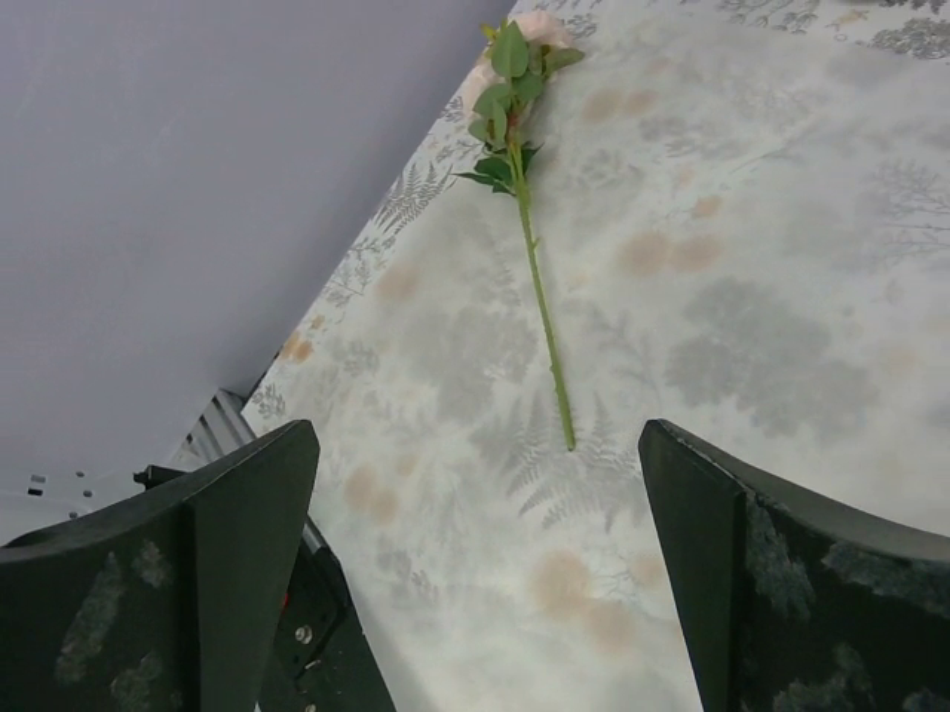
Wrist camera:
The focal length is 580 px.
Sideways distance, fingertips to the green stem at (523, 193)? 4.0 centimetres to the right
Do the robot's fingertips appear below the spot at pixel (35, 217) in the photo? Yes
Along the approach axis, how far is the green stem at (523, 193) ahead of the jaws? Approximately 36.2 centimetres
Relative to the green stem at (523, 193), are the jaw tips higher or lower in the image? Lower
